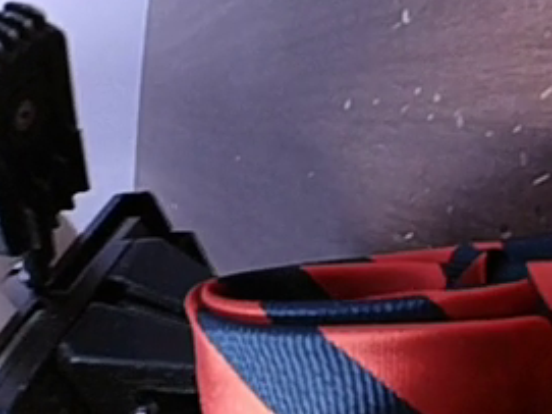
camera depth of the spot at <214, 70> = 36.0 centimetres.
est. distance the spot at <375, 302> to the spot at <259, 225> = 18.9 centimetres.
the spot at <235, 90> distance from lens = 32.4 centimetres.
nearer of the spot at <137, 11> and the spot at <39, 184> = The spot at <39, 184>.
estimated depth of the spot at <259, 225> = 28.6 centimetres.
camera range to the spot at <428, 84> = 16.4 centimetres.
